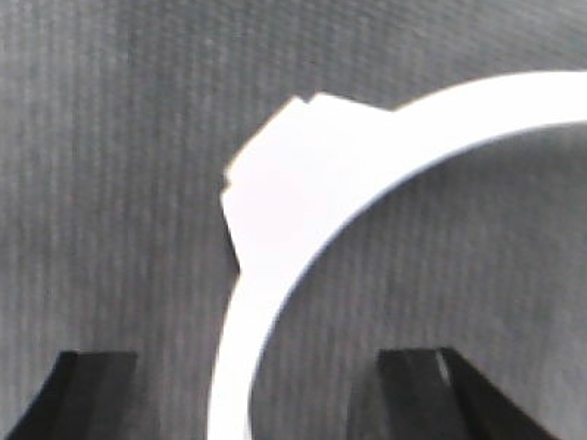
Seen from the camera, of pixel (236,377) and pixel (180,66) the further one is pixel (180,66).
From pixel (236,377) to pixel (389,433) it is 0.024 meters.
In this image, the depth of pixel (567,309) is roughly 0.138 meters.
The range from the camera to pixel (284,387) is 0.143 meters.
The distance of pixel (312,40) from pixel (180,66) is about 0.024 meters.
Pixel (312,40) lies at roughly 0.129 meters from the camera.
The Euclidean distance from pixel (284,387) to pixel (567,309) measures 0.055 meters.
